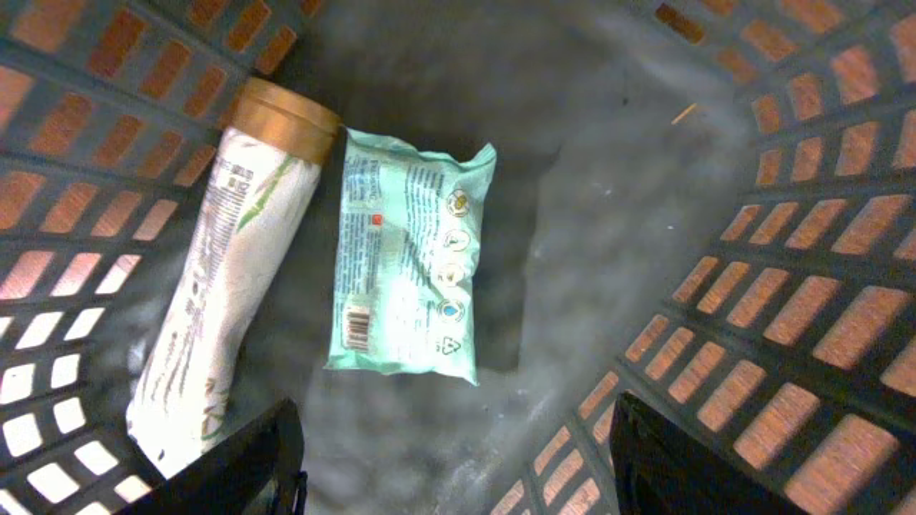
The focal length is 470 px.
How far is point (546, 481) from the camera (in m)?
0.214
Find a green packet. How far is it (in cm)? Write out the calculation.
Position in the image: (415, 192)
Endpoints: (402, 372), (421, 152)
Apparent size = √((421 - 402)² + (372 - 152)²) = 221 px
True size ≈ 10.7 cm
Distance = focal length · true size / apparent size = 470 · 10.7 / 221 = 22.8 cm
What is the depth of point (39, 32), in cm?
14.6
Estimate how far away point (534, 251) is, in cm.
24.7
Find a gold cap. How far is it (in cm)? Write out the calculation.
Position in the image: (278, 116)
Endpoints: (275, 145), (297, 95)
Apparent size = √((297 - 275)² + (145 - 95)²) = 55 px
True size ≈ 2.5 cm
Distance = focal length · true size / apparent size = 470 · 2.5 / 55 = 21.4 cm
